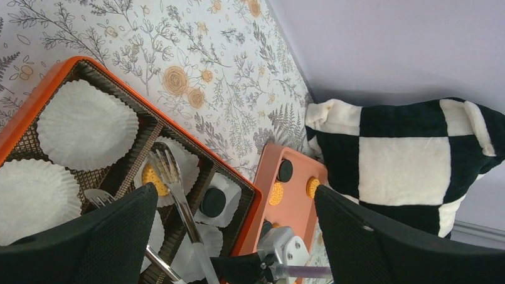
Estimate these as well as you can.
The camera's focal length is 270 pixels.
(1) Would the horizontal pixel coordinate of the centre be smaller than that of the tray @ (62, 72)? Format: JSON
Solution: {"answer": "no"}
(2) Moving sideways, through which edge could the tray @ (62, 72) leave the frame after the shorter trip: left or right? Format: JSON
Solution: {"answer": "left"}
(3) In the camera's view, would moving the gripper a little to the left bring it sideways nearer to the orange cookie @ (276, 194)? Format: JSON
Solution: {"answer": "no"}
